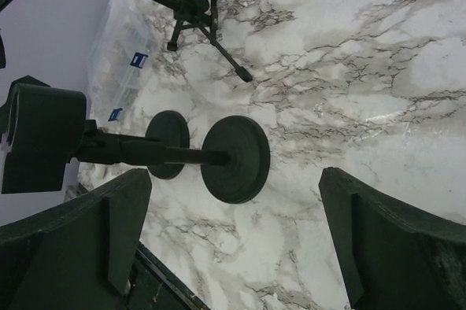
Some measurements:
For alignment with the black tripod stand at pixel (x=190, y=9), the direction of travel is left.
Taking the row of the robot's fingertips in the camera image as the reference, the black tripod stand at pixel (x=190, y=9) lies above it.
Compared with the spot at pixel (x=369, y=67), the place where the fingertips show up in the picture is lower.
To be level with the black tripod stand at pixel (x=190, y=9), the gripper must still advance 28.0cm.
